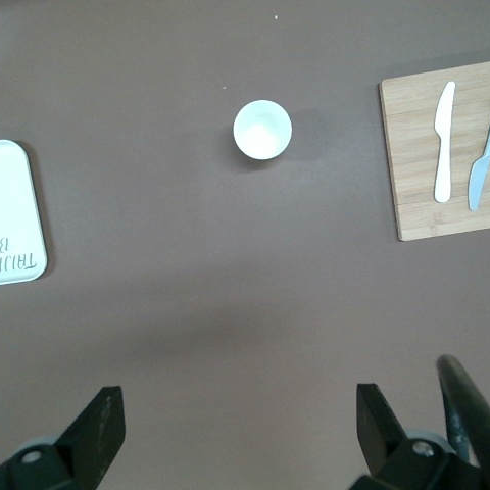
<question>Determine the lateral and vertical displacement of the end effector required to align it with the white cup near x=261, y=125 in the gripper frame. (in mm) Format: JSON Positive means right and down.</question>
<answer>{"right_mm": 9, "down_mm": -183}</answer>
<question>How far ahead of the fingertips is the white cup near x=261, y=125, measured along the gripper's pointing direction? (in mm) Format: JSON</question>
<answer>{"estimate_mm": 408}</answer>
